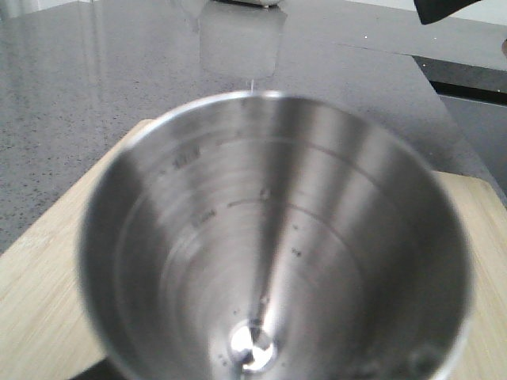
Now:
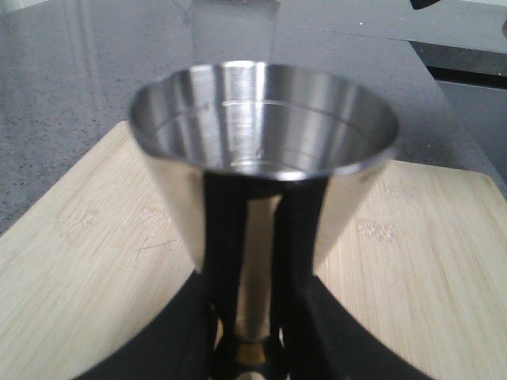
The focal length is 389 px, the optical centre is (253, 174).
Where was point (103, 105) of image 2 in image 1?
[121, 105]
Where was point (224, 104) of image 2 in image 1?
moved
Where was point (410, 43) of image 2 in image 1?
[413, 57]
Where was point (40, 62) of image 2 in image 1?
[59, 63]
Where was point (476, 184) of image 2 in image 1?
[476, 190]
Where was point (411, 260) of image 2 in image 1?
hidden
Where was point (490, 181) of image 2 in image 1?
[489, 187]
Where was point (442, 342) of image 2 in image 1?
hidden
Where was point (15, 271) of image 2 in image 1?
[51, 250]
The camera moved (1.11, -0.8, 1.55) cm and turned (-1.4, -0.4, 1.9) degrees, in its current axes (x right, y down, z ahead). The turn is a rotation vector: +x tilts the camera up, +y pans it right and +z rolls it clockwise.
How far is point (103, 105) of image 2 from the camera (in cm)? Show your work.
In image 1: (121, 105)
Lens distortion: small
With the camera's turn undone = (121, 105) rotated by (1.4, 0.4, -1.9) degrees = (121, 100)
Disparity in x = 121 - 103 = 18 px
Pixels from centre = 121 - 253 = -132 px
Depth = (focal length * move right - pixels from centre * move ahead) / disparity = (389 * 1.11 - (-132) * 1.55) / 18 = (431.79 - (-204.6)) / 18 = 636.39 / 18 = 35.4 cm
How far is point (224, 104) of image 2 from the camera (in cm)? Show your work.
In image 1: it moved, so can't triangulate
Estimated depth: about 8.9 cm
